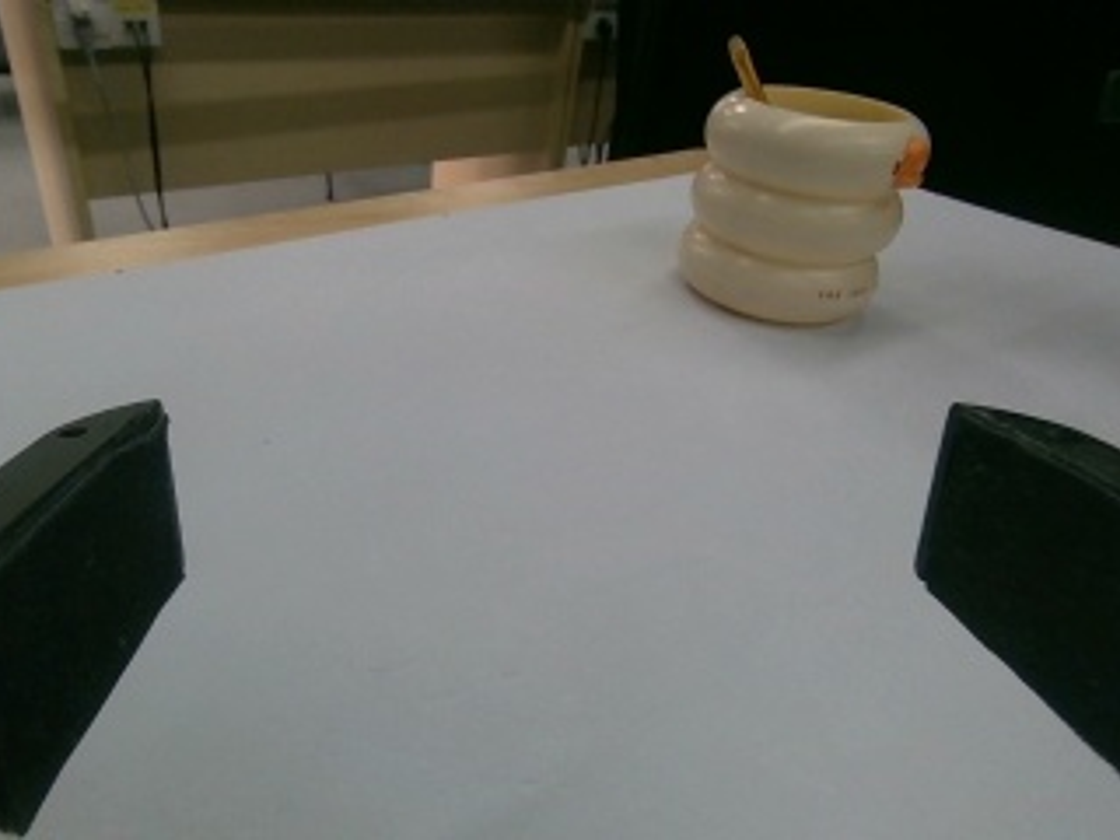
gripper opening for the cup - 3.8 inches
